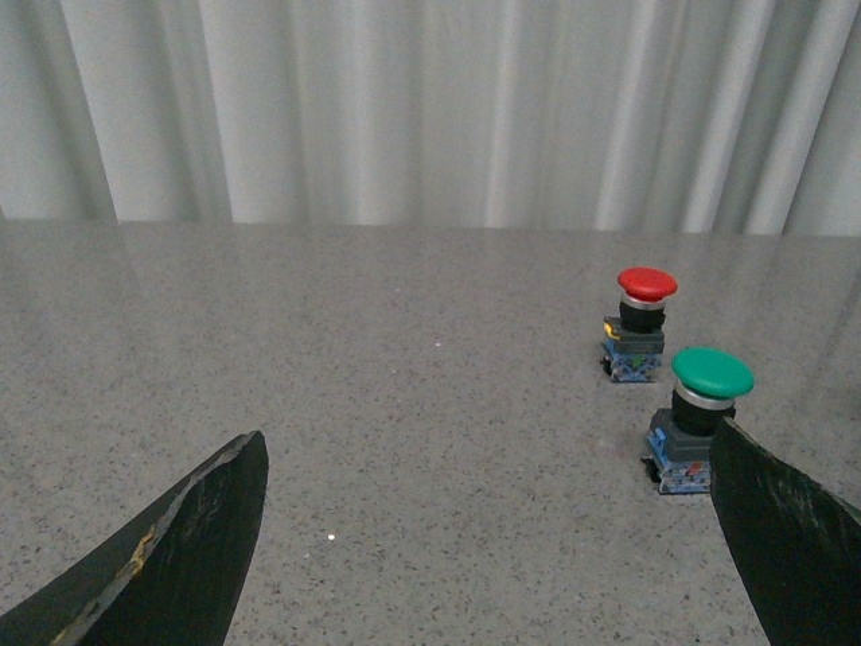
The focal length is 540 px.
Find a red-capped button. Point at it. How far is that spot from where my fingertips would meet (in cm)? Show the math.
Where the fingertips would meet: pixel (484, 428), depth ≈ 10.2 cm
Red-capped button: pixel (643, 283), depth ≈ 35.7 cm
Forward = object depth − fingertip depth = 35.7 − 10.2 = 25.5 cm
Right of the fingertips ≈ 13.2 cm
Down from the fingertips ≈ -5.0 cm
Straight-line distance = √(forward² + right² + down²) = √(25.5² + 13.2² + (-5.0)²) = 29.1 cm
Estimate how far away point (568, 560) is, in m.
0.256
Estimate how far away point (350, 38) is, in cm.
58.9
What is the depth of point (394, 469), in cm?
30.9
